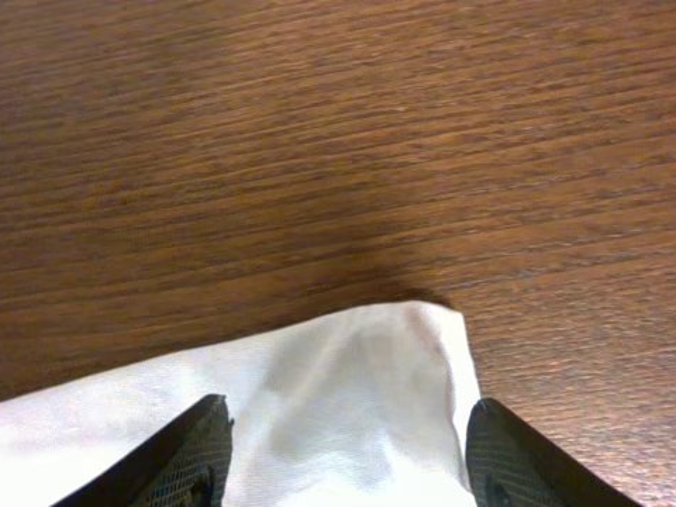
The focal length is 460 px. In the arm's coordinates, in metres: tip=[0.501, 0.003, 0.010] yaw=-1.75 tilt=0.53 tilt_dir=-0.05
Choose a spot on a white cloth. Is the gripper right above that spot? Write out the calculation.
White cloth: pixel (347, 386)
Spot straight below the gripper: (352, 401)
Offset right in the picture ≈ -0.002 m
Offset up in the picture ≈ 0.004 m
Picture right, in the arm's axes = (cos(yaw), sin(yaw)) = (cos(-1.75), sin(-1.75)) = (-0.178, -0.984)
Picture up, in the arm's axes = (-sin(yaw), cos(yaw)) = (0.984, -0.178)
Move = offset right · picture right + offset up · picture up = -0.002 · (-0.178, -0.984) + 0.004 · (0.984, -0.178) = (0.004, 0.001) m
Target = tip + move = (0.501, 0.003) + (0.004, 0.001) = (0.505, 0.004) m
Length of the move = √(0.004² + 0.001²) = 0.004 m
Lined up (within 0.02 m)? 0.004 < 0.02, so yes
